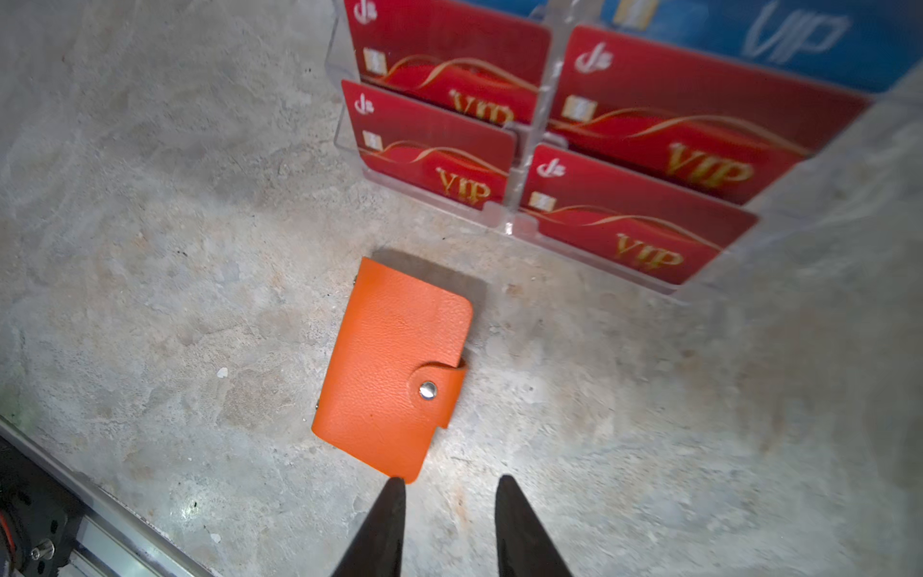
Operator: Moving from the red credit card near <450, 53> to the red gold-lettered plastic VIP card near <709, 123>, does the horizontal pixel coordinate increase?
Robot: yes
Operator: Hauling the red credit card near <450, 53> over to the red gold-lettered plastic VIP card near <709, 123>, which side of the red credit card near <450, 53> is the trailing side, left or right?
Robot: left
